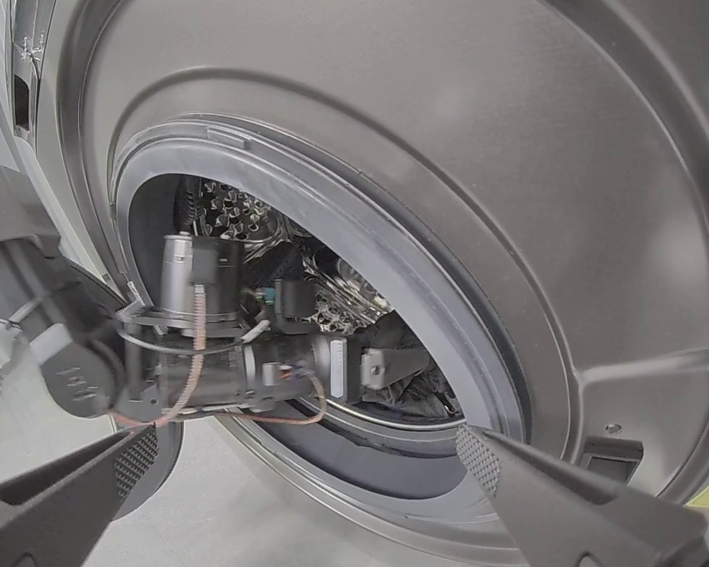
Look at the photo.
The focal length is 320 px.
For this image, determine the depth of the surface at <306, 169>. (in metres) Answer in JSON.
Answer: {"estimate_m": 0.091}
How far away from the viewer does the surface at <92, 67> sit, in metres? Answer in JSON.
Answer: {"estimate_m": 0.113}
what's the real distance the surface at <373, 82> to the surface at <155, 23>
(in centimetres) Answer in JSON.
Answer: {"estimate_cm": 9.0}
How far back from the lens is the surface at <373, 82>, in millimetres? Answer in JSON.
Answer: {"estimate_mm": 68}
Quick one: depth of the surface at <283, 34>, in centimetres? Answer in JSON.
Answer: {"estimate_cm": 6.8}
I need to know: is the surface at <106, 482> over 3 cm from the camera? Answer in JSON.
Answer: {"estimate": true}
